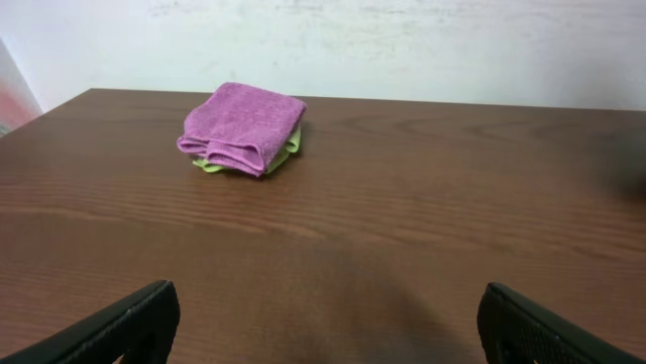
Horizontal side of the fingertips where the green cloth located at <293, 145> appears: left
The gripper backs away from the purple cloth located at <238, 126> by moving to the right.
